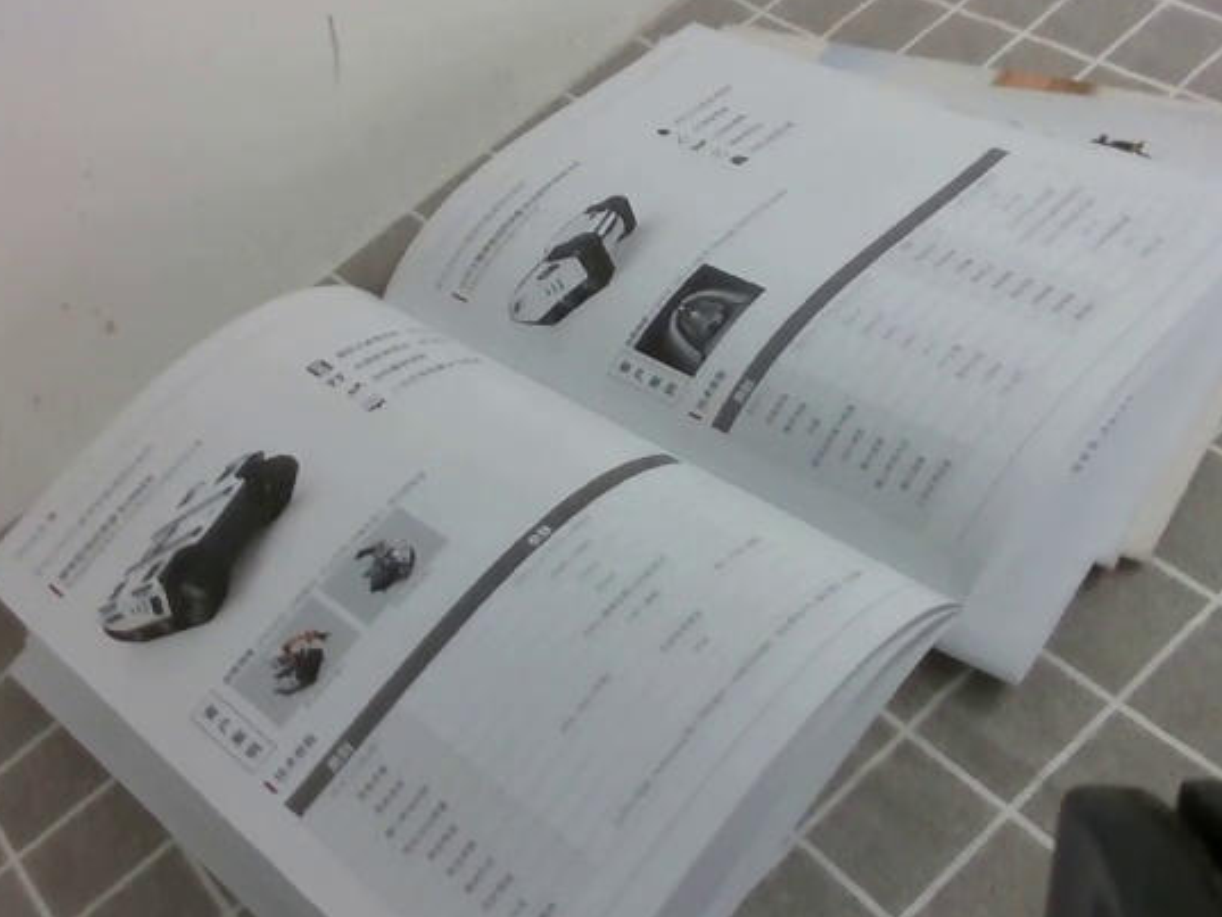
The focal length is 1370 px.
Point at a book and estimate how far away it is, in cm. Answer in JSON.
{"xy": [483, 595], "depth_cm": 44.3}
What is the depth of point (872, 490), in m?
0.48
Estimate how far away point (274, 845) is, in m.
0.42
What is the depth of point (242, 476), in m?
0.50
